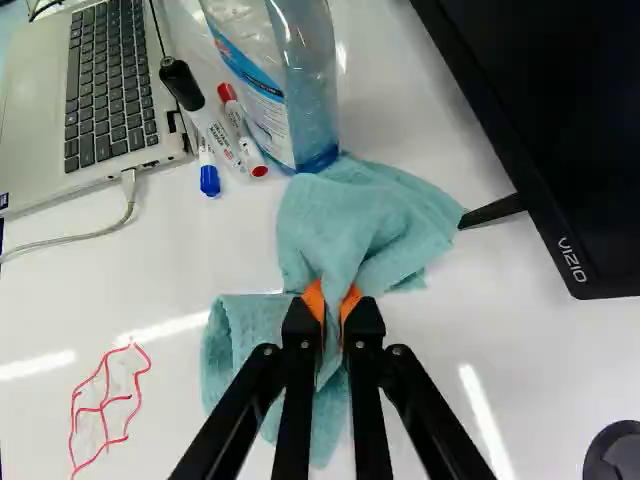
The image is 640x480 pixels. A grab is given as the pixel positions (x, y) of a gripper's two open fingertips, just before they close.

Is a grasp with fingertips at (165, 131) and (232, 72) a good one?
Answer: No

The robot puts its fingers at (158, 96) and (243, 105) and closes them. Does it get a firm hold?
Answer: Yes

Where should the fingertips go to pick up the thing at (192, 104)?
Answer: [[170, 103], [226, 99]]

